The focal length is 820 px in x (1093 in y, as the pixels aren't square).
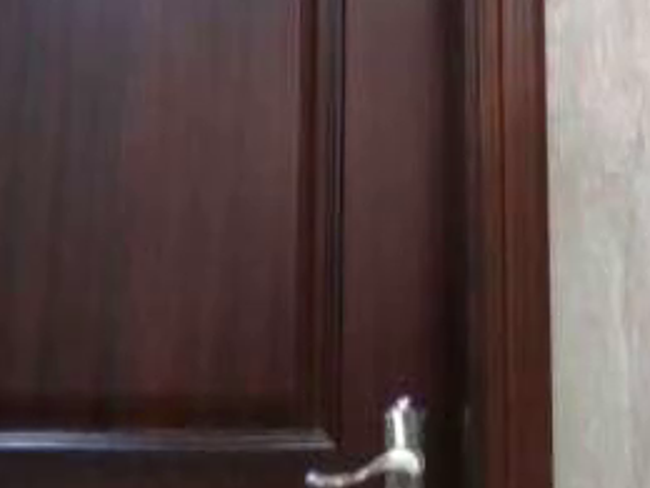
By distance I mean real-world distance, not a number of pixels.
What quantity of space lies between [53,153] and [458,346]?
44.1cm

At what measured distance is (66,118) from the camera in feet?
2.847

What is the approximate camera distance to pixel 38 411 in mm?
831

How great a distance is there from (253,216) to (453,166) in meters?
0.214

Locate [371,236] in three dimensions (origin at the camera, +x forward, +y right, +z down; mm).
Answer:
(869, 52, -7)

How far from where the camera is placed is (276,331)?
2.797 ft

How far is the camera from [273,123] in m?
0.878

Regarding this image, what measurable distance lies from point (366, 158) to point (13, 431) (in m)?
0.411

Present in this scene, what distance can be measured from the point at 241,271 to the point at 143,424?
0.151 meters

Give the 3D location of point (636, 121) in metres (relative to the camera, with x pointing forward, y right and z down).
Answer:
(0.799, 0.317, -0.094)

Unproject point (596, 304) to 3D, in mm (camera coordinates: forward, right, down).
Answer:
(774, 267, 43)

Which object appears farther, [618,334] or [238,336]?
[238,336]

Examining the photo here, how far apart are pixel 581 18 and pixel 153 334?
49.7 cm

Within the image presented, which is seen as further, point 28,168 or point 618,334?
point 28,168

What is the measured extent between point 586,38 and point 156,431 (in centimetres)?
52.7

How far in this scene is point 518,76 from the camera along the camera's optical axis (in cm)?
78.2

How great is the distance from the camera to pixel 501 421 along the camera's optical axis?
743mm

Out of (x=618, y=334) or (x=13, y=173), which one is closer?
(x=618, y=334)

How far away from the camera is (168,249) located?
858mm

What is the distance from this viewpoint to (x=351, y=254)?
0.865 m

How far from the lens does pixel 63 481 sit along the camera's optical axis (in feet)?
2.698
